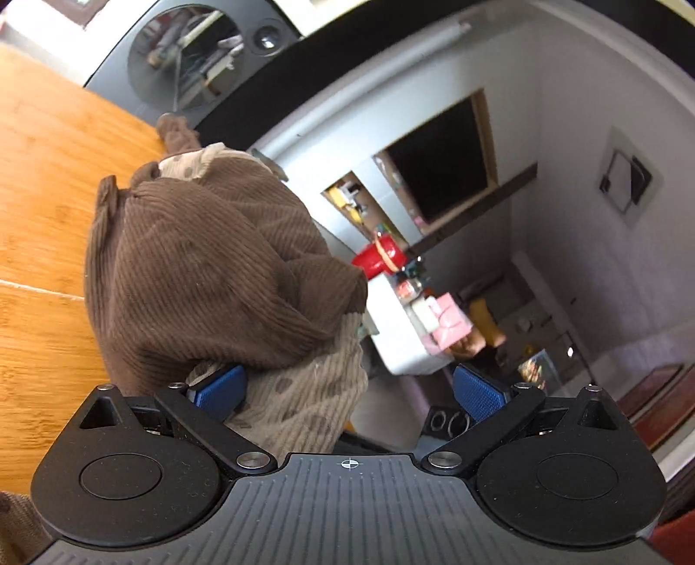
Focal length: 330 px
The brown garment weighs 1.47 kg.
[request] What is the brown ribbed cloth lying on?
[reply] The brown ribbed cloth is lying on a wooden surface, bunched together with a lighter dotted fabric.
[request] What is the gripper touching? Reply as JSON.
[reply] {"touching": "brown dotted garment"}
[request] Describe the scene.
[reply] A black gripper with blue pads is at a bunched brown garment on a wooden surface in a tilted view of a room. A machine with a round door stands at the top, and a dark screen is set in a pale wall. Beyond the garment, a white surface holds a red item, a pink item and other clutter.
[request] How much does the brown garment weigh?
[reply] The brown garment weighs 1.47 kg.
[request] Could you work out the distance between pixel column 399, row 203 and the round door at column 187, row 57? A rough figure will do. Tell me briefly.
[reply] It's about 2.5 meters.
